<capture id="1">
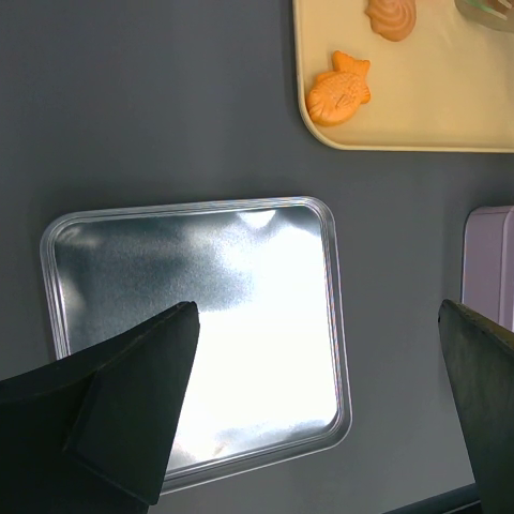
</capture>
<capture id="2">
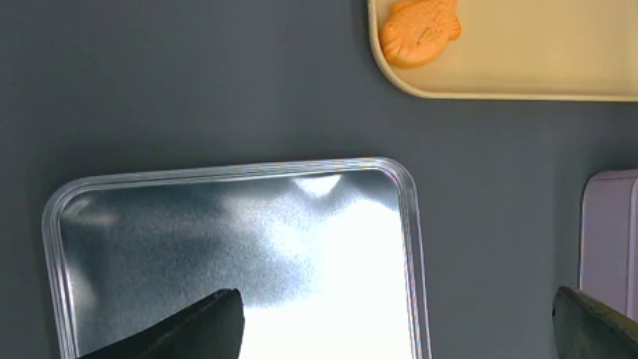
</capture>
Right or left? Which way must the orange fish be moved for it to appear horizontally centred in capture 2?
Left.
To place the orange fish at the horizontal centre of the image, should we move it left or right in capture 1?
Left.
